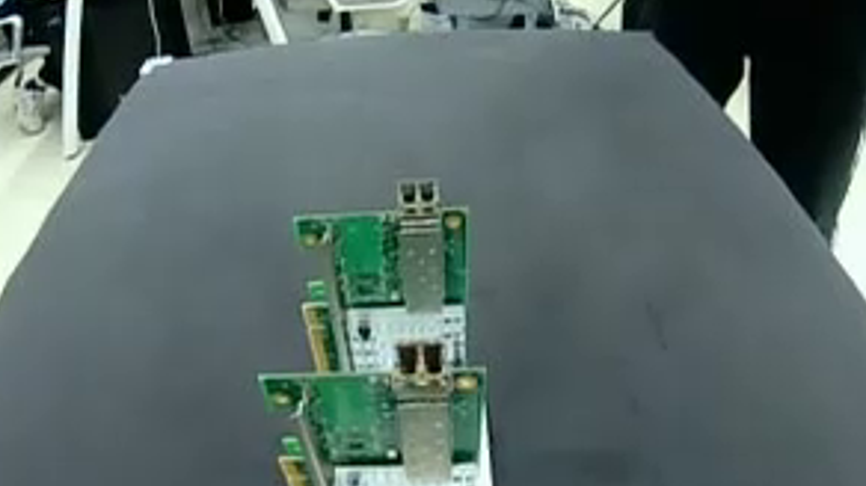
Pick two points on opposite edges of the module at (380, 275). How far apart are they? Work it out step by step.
True size ≈ 5.3 cm
Endpoints: (315, 279), (466, 272)
Size in the image = √((466 − 315)² + (279 − 272)²) = 151 px
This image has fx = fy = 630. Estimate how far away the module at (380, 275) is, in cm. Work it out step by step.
Distance = focal length × true size / size in the image = 630 × 5.3 / 151 = 22.1 cm
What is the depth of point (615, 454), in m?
0.316
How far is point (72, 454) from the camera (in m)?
0.329
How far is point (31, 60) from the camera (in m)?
2.221
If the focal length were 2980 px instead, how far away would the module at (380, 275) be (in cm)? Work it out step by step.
Distance = focal length × true size / size in the image = 2980 × 5.3 / 151 = 104.6 cm
